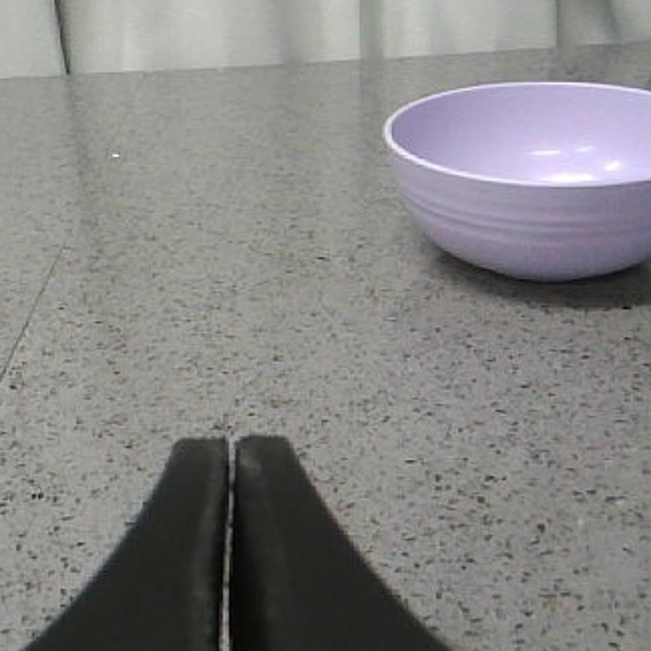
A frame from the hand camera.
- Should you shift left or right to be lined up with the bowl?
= right
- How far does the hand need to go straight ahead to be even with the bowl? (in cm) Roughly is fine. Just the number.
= 24
